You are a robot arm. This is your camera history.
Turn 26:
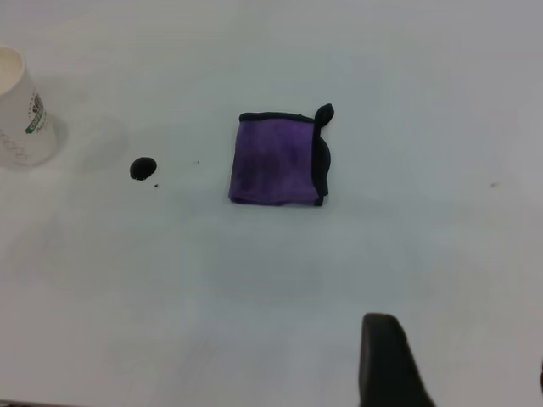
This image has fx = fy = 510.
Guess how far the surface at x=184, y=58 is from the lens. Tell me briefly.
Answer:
Depth: 70.3 centimetres.
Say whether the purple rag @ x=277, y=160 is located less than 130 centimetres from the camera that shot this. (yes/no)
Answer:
yes
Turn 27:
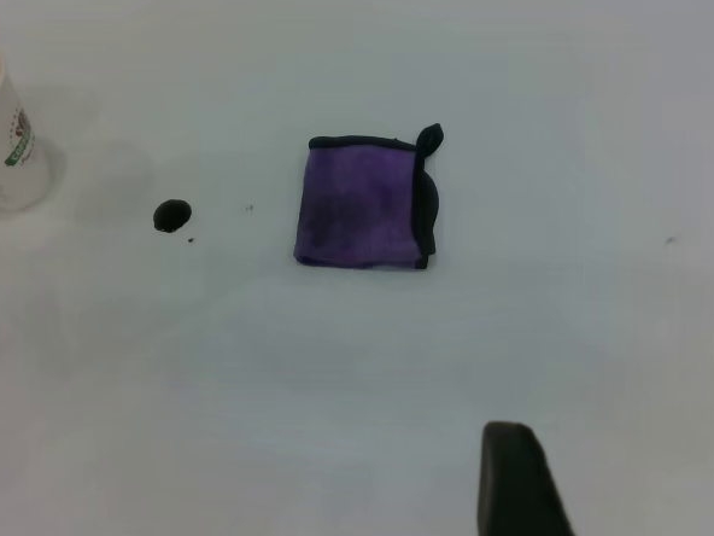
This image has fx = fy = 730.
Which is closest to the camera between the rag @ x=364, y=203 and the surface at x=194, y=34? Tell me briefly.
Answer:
The rag @ x=364, y=203 is closer to the camera.
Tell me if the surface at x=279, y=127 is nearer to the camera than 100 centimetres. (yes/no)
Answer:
yes
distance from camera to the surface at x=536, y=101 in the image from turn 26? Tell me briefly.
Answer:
Estimated at 61.4 centimetres.
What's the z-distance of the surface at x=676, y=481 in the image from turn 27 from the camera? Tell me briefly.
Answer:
46.9 centimetres from the camera.
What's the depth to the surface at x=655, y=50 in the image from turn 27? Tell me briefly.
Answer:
Looks like 66.8 centimetres.
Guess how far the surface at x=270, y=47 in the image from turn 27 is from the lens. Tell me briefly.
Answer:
Approximately 70.8 centimetres.
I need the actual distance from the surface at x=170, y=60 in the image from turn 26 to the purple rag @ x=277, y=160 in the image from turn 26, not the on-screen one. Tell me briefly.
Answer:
I'd say 23.6 centimetres.
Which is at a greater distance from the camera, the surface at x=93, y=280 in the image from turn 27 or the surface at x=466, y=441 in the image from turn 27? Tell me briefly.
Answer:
That would be the surface at x=93, y=280 in the image from turn 27.
